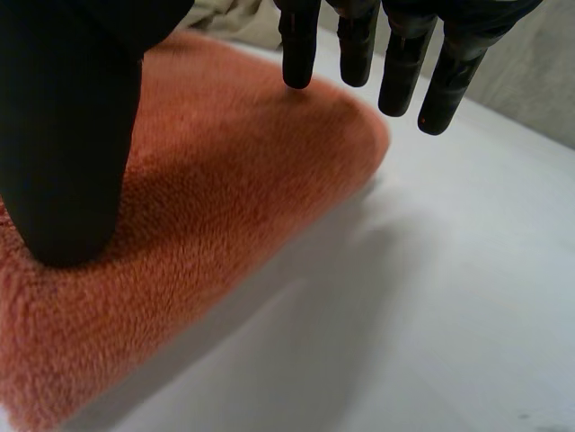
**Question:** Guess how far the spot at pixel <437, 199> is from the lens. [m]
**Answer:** 0.258 m

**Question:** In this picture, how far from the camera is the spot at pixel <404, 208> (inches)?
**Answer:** 9.3 in

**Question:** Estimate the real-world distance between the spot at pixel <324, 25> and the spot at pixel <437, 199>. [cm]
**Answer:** 63.3 cm

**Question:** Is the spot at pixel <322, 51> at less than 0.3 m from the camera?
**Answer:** no

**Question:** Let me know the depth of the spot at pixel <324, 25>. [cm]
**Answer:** 75.5 cm

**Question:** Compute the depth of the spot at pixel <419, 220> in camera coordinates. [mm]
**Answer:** 229 mm

